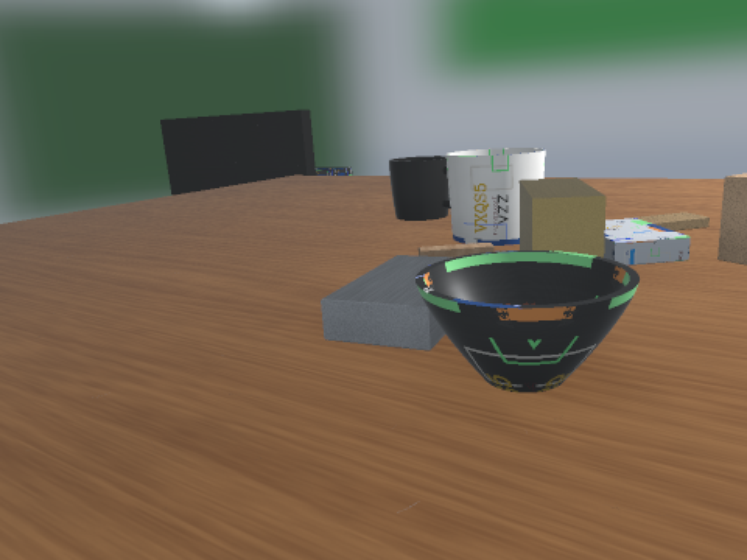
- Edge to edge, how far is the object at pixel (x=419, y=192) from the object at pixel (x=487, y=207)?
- 1 in
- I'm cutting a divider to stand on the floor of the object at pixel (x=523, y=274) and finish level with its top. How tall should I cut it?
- 2 in
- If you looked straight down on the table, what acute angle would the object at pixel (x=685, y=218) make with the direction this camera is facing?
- 80°
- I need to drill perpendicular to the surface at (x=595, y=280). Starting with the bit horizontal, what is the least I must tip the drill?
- 26°
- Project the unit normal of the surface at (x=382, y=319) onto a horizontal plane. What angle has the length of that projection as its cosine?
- 0°
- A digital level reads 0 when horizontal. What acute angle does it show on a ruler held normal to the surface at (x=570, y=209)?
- 0°
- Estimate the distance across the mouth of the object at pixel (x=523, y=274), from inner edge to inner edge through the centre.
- 4 in
